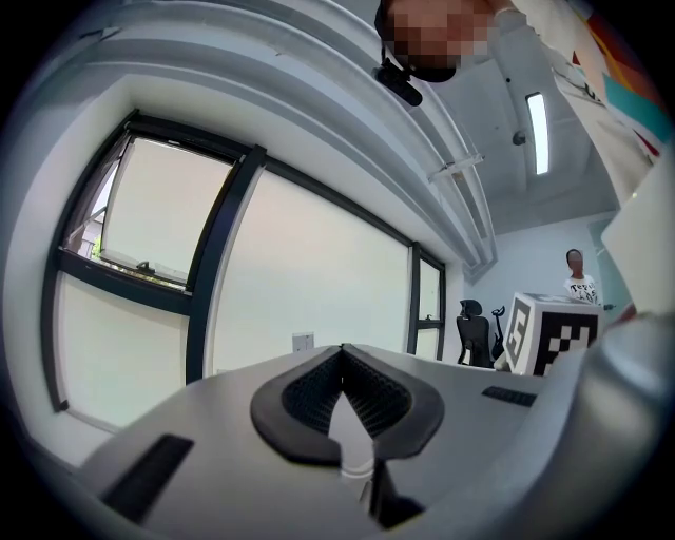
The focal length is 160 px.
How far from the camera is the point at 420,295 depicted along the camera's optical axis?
1.629 m

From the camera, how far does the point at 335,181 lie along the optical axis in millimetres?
964

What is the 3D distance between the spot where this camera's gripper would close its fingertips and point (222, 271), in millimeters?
743

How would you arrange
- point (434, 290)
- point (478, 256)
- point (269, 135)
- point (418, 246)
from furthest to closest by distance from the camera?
point (478, 256), point (434, 290), point (418, 246), point (269, 135)

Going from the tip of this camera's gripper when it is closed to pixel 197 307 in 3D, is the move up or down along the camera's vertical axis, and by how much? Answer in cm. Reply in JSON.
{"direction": "down", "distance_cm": 9.9}

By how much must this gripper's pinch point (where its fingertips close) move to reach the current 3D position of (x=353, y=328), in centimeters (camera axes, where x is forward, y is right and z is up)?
(95.0, 9.6, -35.9)

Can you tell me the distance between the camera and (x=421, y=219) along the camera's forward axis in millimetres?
1207

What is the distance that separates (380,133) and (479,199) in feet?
3.359

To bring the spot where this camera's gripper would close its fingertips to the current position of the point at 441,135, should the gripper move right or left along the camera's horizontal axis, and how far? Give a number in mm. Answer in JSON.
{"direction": "right", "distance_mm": 586}

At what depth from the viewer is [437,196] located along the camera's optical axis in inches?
47.01

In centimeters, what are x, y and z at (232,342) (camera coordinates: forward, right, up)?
(63.0, -49.9, -34.5)

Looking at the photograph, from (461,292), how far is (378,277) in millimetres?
1444

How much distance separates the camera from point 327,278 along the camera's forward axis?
38.69 inches

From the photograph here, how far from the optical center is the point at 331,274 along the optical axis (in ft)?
3.294

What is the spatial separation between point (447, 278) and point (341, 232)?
1826mm

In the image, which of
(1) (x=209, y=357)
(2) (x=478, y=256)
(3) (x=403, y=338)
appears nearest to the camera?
(1) (x=209, y=357)

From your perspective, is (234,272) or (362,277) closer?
(234,272)

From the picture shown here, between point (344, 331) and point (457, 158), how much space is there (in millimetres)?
1380

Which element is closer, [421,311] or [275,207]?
[275,207]

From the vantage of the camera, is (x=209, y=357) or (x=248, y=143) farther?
(x=248, y=143)

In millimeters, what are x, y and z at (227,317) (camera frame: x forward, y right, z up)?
(634, -516, -227)

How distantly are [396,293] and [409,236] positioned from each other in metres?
0.615

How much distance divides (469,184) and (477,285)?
229.3 cm

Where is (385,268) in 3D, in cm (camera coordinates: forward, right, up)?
(134.0, 40.2, 0.6)

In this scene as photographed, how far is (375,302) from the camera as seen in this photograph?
1220 mm

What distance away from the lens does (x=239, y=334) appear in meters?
0.655

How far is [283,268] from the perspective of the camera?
82.6 cm
